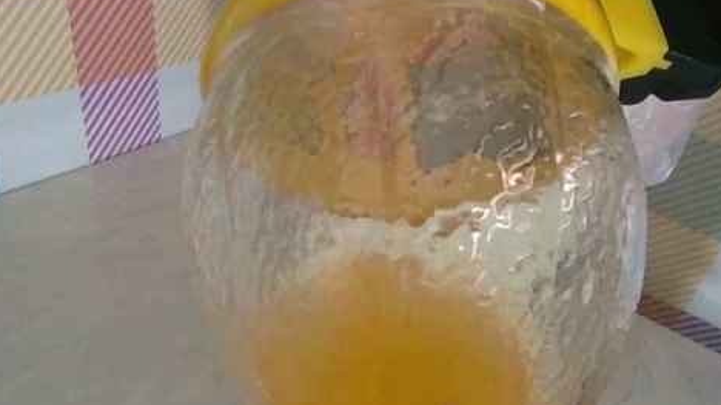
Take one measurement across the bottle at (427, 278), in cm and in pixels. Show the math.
True span ≈ 5.7 cm
Edges: (201, 278), (641, 278)
Apparent span = 641 - 201 = 440 px
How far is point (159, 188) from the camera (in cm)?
58.6
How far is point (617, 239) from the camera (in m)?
0.075
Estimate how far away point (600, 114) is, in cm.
7.3
